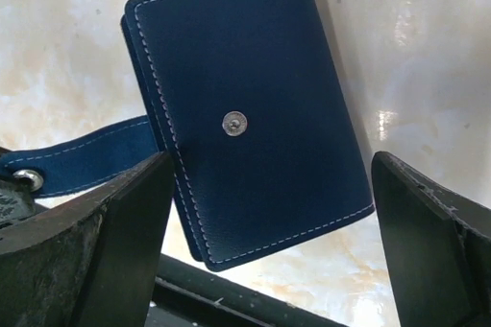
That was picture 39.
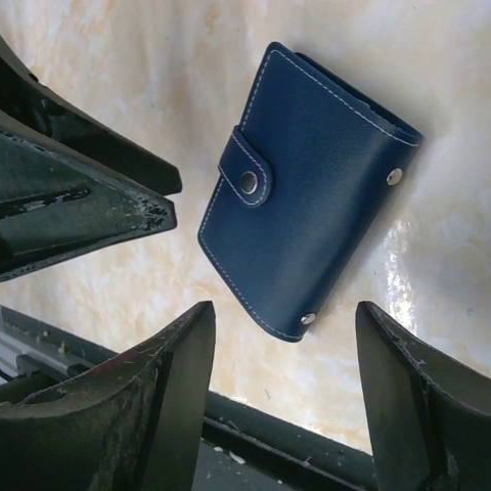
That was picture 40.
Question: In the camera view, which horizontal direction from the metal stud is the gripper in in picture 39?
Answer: right

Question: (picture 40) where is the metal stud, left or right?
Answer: right

